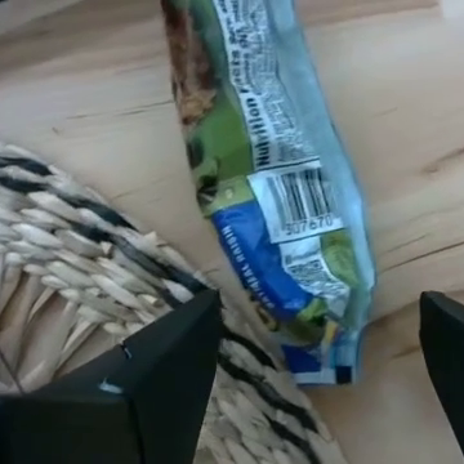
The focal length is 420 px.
- Where in the image do you see a granola bar, and how far from the camera (in millimeters)?
- (268, 181), 102mm
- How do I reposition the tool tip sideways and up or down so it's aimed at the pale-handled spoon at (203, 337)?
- not in the image
